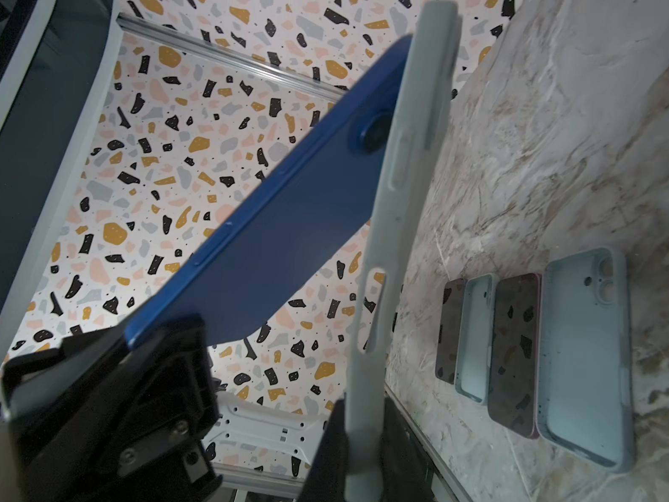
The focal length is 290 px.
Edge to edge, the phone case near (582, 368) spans 3.0 in.
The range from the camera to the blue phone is 4.3 in.
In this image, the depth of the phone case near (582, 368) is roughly 9.0 in.
